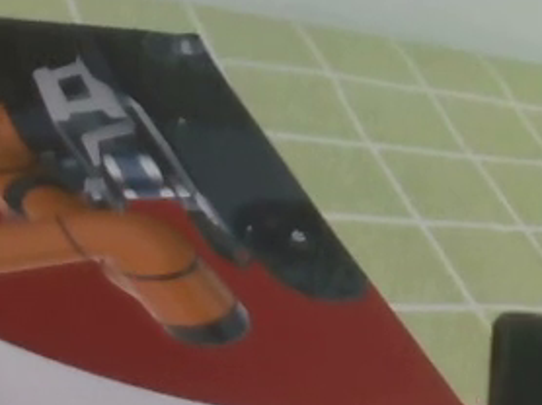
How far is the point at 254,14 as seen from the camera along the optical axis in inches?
18.13

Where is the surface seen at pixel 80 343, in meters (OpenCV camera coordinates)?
(-0.044, 0.033, 0.284)

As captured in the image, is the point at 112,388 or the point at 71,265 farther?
the point at 71,265

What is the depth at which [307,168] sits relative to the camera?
1.268 ft

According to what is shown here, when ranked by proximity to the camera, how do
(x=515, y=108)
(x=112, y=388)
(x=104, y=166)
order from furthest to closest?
(x=515, y=108) → (x=104, y=166) → (x=112, y=388)

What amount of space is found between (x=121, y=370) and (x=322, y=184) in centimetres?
12.1

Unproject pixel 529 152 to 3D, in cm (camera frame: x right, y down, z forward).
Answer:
(10.2, -2.0, 46.1)

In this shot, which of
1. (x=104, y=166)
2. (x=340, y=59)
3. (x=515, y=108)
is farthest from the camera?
(x=515, y=108)

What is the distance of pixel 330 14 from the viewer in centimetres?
47.9

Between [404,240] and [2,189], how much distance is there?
0.417ft

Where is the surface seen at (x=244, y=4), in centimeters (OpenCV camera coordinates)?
(-1.0, -7.8, 46.1)

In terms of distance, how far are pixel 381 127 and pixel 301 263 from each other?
0.333 ft

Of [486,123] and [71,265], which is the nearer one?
[71,265]

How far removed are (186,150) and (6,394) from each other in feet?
0.40

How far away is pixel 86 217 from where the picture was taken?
32.3 centimetres

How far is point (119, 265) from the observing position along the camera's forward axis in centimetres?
31.2

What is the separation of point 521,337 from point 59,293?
203 millimetres

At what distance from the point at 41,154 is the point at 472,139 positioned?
7.16 inches

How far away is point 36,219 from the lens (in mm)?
314

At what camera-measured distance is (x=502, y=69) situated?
51.6 cm

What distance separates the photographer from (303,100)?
42.2cm

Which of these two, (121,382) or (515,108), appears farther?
(515,108)

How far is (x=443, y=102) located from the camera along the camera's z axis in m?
0.47
